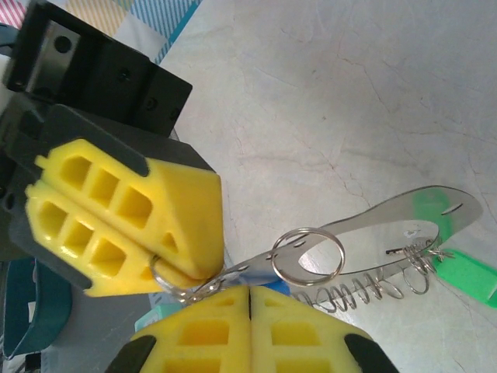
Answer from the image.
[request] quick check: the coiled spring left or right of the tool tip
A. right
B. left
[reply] A.
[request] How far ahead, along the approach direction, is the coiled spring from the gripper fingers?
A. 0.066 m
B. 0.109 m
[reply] B.
